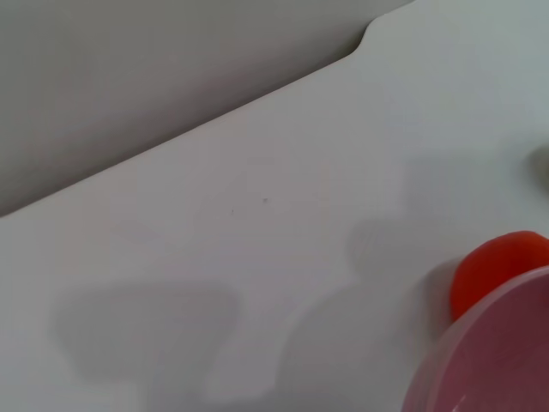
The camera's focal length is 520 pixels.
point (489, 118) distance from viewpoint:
0.421 m
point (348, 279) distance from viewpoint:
0.331 m
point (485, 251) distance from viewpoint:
0.307 m
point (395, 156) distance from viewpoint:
0.390 m
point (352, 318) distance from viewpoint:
0.316 m
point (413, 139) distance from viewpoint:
0.401 m
